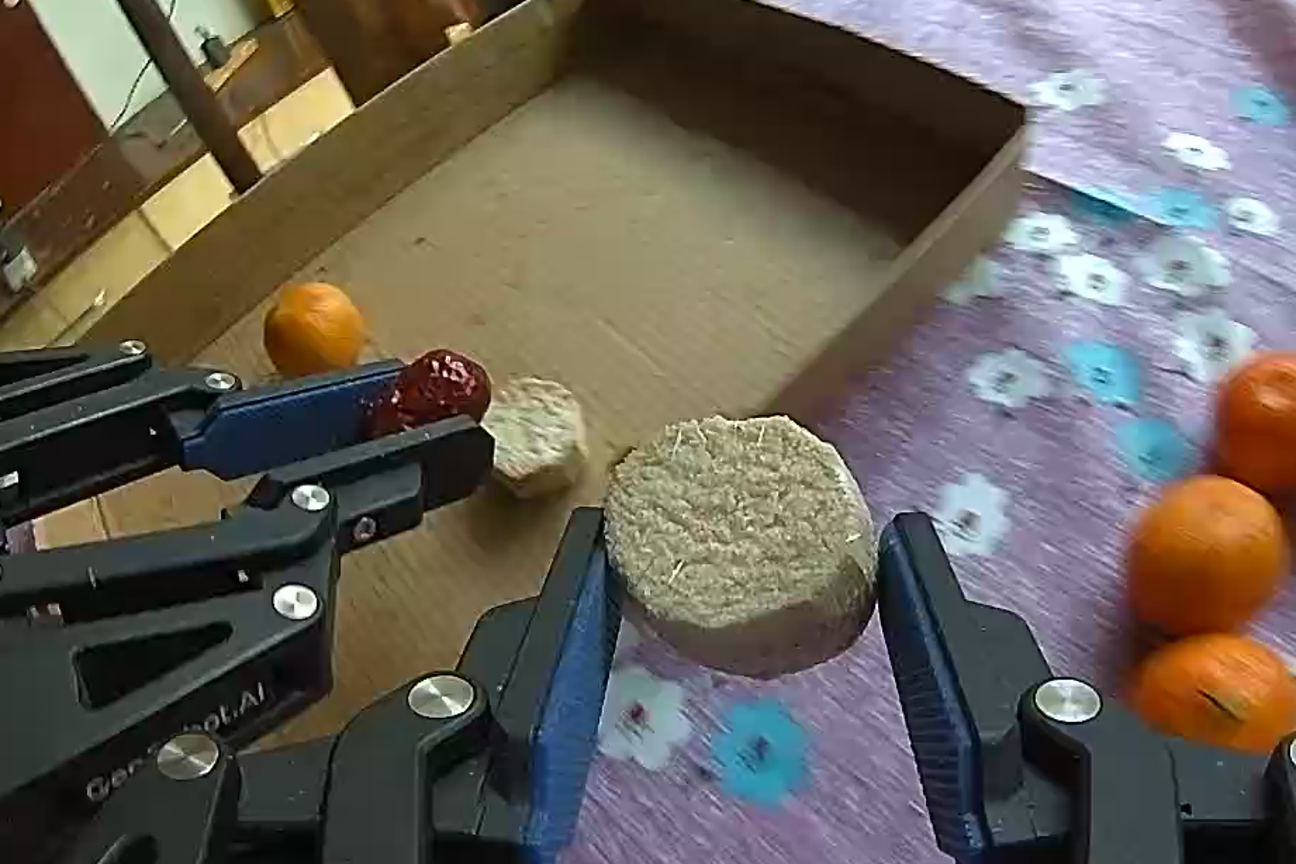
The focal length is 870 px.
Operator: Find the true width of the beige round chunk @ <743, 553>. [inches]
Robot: 1.4 in
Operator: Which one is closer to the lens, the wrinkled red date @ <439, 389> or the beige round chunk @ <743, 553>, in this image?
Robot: the beige round chunk
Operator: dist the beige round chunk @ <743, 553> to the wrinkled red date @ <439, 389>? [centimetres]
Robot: 10.2 cm
